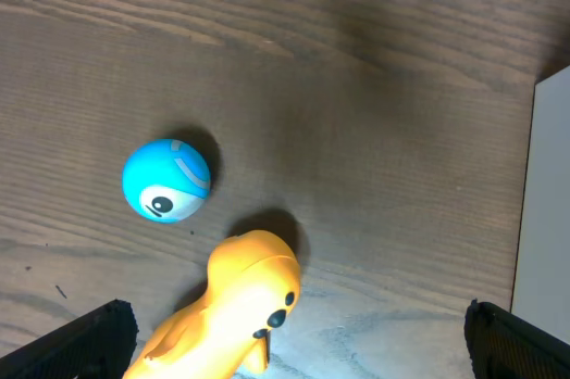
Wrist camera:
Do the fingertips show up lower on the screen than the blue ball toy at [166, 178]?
yes
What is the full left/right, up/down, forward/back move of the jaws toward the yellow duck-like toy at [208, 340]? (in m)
left: 0.053, then down: 0.099, then forward: 0.081
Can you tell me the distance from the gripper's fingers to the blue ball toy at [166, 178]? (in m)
0.161
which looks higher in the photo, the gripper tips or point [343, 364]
the gripper tips
